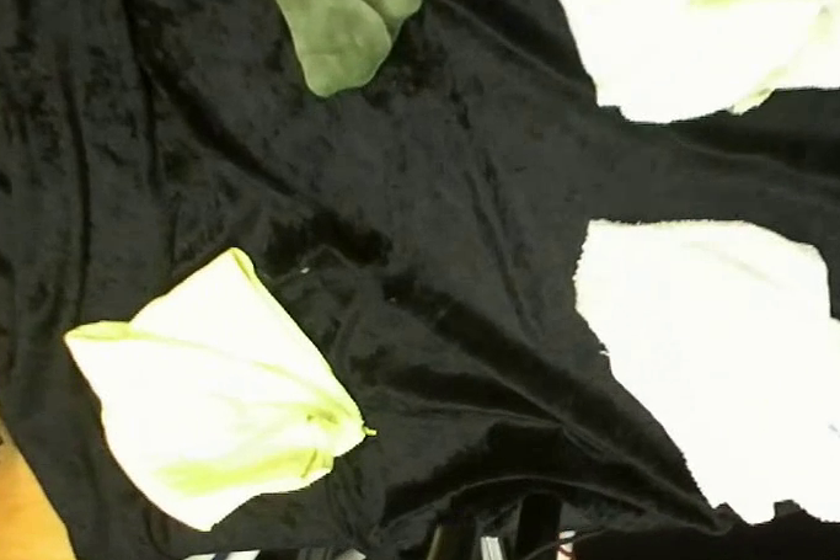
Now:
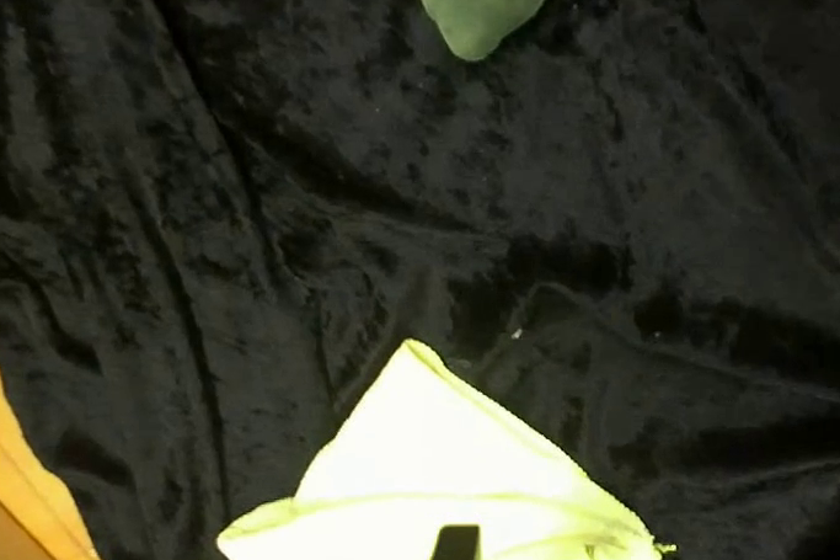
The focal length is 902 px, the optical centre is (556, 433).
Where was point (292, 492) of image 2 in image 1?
[127, 320]
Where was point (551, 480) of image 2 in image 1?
[305, 367]
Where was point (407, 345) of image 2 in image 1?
[232, 251]
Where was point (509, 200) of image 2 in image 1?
[324, 182]
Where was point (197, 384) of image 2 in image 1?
[79, 228]
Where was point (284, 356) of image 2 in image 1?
[146, 229]
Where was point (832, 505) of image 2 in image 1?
[480, 436]
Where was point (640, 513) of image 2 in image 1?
[358, 405]
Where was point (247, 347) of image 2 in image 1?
[122, 214]
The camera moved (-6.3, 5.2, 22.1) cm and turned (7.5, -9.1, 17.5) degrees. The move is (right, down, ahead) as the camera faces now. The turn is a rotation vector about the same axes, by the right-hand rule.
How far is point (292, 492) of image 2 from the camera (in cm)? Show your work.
In image 1: (127, 320)
Lens distortion: small
Without the rotation = (127, 320) rotated by (-7.5, 9.1, -17.5) degrees = (294, 545)
Shift in y = 545 - 492 = 53 px
Pixels from centre = 545 - 433 = 112 px
Depth = (focal length * move down - pixels from centre * move ahead) / shift = (902 * 5.2 - 112 * 22.1) / 53 = (4690.4 - 2475.2) / 53 = 2215.2 / 53 = 41.8 cm
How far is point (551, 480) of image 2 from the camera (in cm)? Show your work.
In image 1: (305, 367)
Lens distortion: small
Without the rotation = (305, 367) rotated by (-7.5, 9.1, -17.5) degrees = (461, 539)
Shift in x = 461 - 551 = -90 px
Pixels from centre = 461 - 556 = -95 px
Depth = (focal length * move right - pixels from centre * move ahead) / shift = (902 * (-6.3) - (-95) * 22.1) / (-90) = (-5682.6 - (-2099.5)) / (-90) = -3583.1 / (-90) = 39.8 cm
